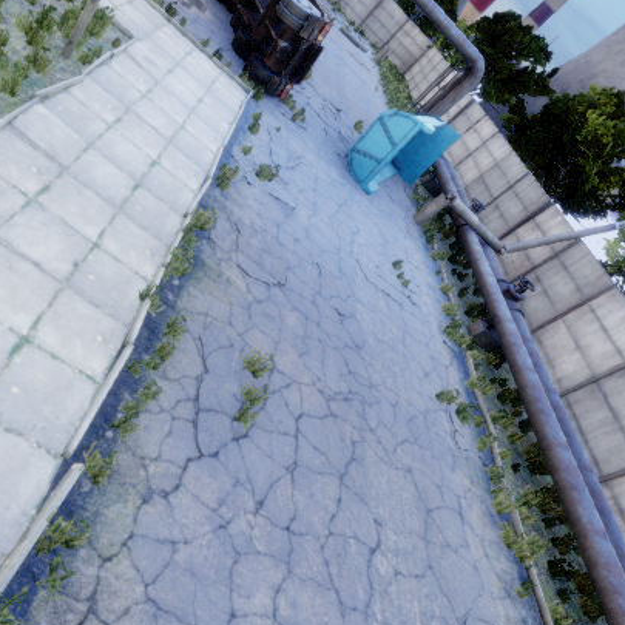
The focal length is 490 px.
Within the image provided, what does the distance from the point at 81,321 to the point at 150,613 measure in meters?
3.23

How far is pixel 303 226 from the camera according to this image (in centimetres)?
1215

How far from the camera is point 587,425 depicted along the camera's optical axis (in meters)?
15.5

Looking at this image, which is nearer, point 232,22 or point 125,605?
point 125,605

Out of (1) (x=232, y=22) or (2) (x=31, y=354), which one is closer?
(2) (x=31, y=354)

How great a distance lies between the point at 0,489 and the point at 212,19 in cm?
1726

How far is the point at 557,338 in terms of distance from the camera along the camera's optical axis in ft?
58.7

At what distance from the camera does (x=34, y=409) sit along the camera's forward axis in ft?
15.7

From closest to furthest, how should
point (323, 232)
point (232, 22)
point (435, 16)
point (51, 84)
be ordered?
point (51, 84)
point (323, 232)
point (232, 22)
point (435, 16)

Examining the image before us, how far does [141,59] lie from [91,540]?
10.4 m

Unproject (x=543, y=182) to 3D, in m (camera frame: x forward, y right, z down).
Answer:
(27.28, 11.78, -6.83)

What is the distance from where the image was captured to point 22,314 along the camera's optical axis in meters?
5.24

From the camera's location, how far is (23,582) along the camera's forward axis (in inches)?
157

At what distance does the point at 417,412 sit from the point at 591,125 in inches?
835

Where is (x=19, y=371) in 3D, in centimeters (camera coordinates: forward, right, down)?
(487, -310, 62)

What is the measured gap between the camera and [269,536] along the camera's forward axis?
245 inches

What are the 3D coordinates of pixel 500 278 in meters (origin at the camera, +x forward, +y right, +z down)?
(18.40, 6.44, -1.26)

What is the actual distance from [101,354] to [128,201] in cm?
310

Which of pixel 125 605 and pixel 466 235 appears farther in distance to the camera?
pixel 466 235

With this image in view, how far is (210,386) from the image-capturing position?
678cm

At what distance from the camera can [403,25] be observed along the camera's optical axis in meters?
45.4

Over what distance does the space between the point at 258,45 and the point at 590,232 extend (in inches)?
541

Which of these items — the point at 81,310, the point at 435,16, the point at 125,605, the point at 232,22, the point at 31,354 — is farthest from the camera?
the point at 435,16
